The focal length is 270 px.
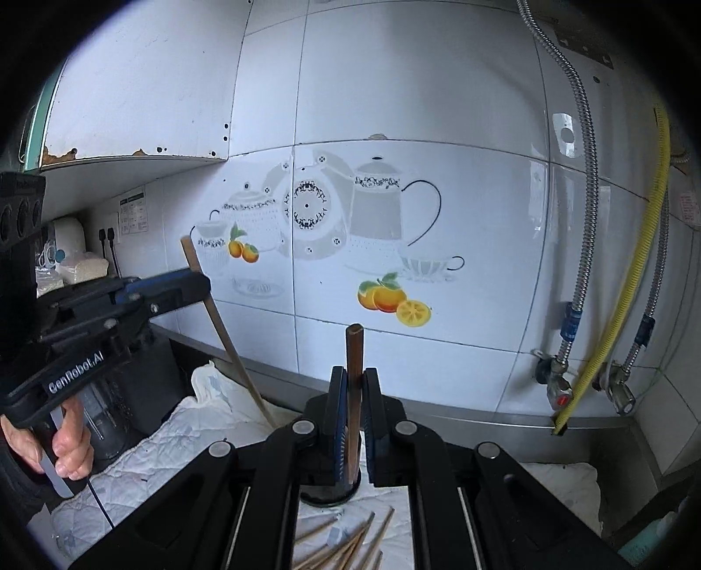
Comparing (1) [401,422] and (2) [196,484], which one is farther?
(1) [401,422]

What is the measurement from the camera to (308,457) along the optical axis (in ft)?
0.224

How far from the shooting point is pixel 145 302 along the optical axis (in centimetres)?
11.1

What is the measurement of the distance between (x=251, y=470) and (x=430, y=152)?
1.086 ft

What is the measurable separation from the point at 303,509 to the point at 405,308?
1.079 ft

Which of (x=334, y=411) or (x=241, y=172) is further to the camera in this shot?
(x=241, y=172)

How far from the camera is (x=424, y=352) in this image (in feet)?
1.182

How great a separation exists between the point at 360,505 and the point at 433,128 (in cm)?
51.5

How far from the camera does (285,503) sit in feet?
0.152

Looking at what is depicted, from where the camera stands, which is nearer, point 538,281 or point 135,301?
point 135,301

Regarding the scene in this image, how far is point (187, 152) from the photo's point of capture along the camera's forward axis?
0.275 meters

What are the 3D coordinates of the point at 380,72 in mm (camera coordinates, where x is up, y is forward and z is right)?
(296, 249, 36)

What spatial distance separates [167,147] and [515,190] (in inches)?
17.11

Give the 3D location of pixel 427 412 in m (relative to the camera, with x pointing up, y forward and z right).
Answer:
(-0.163, 0.365, 0.112)

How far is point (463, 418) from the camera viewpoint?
34.9 centimetres

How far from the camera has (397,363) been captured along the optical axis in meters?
0.380

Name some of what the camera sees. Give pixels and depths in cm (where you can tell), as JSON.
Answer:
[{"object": "white quilted cloth", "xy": [154, 456], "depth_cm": 32.7}, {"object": "yellow hose", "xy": [631, 272]}, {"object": "darker chopstick", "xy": [353, 386]}, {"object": "dark holder", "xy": [331, 493], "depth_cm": 30.5}]

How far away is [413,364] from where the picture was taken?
14.64 inches
